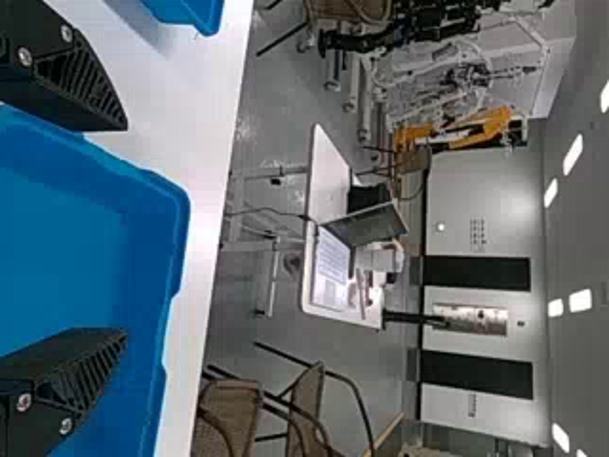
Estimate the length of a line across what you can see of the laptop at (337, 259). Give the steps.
Actual span: about 33.8 cm
Endpoints: (312, 292), (382, 204)
Apparent span = sqrt((382 - 312)^2 + (292 - 204)^2) = 112 px
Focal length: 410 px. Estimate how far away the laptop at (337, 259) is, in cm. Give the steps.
Depth = focal length * actual span / apparent span = 410 * 33.8 / 112 = 123.7 cm
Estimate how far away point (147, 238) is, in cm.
48.5
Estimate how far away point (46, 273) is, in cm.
40.5
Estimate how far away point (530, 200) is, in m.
8.888
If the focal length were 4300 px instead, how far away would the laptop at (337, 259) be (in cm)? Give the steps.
Depth = focal length * actual span / apparent span = 4300 * 33.8 / 112 = 1297.7 cm
